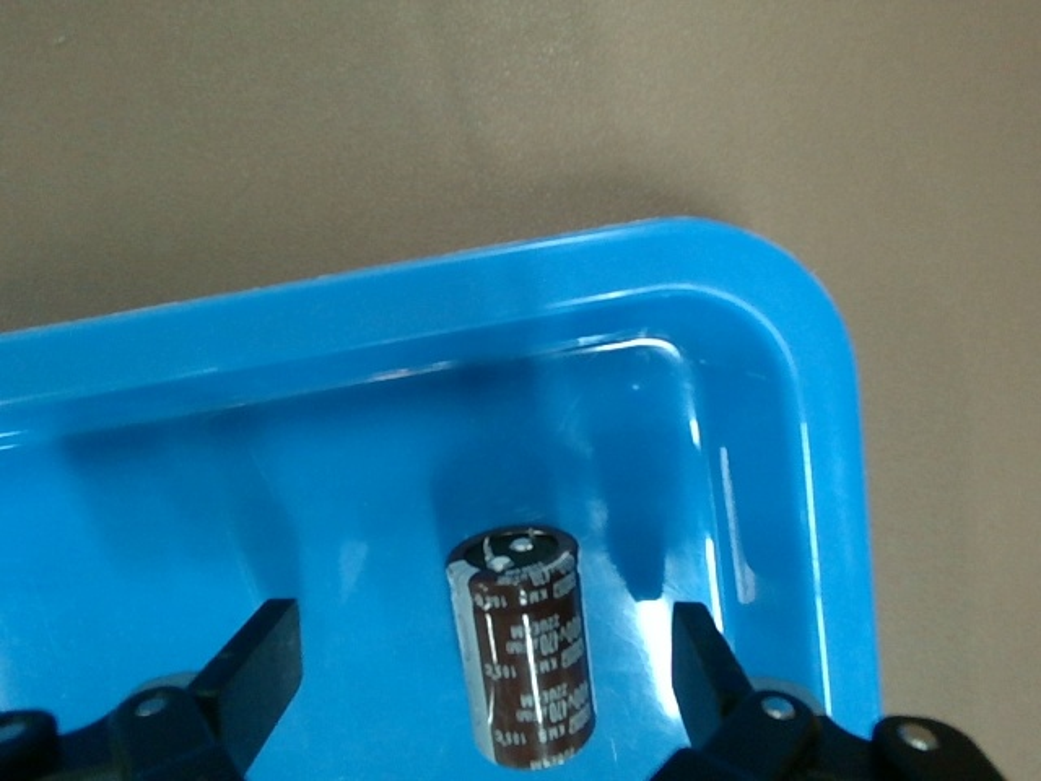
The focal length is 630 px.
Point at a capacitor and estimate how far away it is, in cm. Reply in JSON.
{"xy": [511, 576], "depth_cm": 13.1}
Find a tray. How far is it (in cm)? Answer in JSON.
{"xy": [638, 386], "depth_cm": 15.1}
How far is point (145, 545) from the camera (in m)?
0.16
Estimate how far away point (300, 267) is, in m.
0.15
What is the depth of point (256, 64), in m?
0.14
